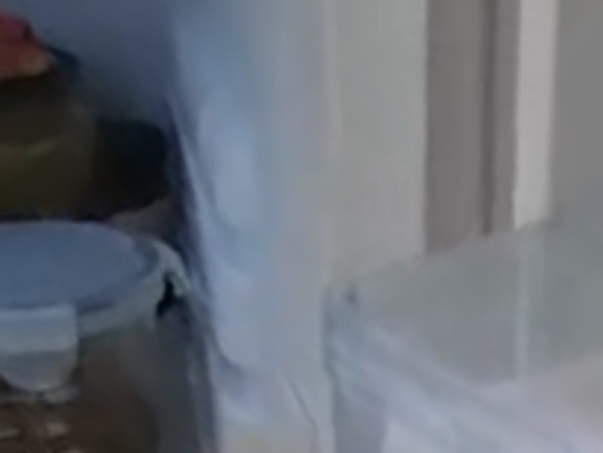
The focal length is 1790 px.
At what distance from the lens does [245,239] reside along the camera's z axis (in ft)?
1.938

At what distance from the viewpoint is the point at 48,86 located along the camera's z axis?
2.228ft

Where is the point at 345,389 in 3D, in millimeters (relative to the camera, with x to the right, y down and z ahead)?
(7, 26, 283)

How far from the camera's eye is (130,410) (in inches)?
25.57

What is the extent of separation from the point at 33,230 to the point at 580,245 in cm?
37.9

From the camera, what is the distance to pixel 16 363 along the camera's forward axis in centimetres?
59.3

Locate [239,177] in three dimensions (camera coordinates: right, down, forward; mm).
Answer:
(-20, -16, 590)

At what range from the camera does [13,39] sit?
0.769m

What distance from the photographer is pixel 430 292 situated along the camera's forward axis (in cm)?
31.5

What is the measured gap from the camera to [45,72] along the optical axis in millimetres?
691

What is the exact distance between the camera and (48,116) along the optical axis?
67.7cm

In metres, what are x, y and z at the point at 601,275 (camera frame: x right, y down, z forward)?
(0.052, 0.009, 0.318)

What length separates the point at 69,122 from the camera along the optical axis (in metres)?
0.689
